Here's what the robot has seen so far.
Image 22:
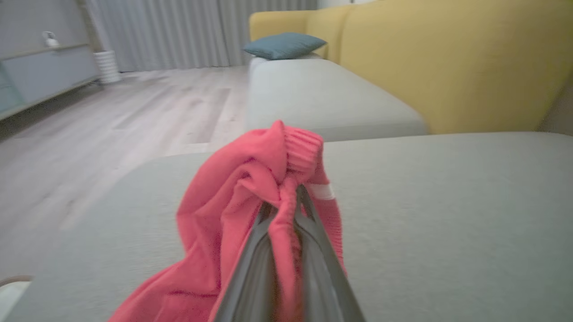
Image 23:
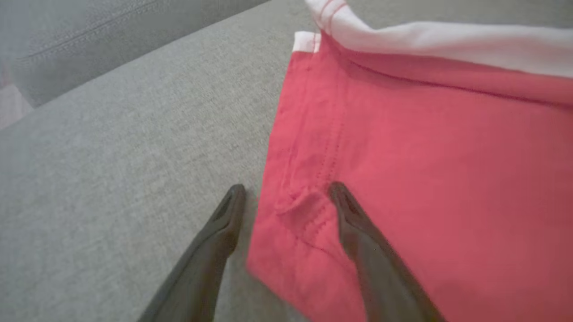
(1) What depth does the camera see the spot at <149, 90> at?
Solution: 12.8 cm, roughly.
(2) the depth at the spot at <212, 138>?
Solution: Estimated at 10.9 cm.
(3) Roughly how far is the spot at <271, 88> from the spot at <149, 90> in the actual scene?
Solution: Roughly 7.4 cm.
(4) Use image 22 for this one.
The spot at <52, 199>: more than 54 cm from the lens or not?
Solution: Yep.
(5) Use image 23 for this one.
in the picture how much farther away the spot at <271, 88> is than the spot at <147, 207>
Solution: Close to 2.1 cm.
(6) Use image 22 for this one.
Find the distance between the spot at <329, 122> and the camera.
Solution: Somewhere near 62.9 cm.
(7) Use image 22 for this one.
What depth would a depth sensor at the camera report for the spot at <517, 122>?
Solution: Approximately 59.7 cm.
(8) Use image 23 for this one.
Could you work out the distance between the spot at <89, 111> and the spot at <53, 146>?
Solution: Close to 2.8 cm.
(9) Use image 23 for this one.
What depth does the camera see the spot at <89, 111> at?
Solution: Approximately 12.6 cm.
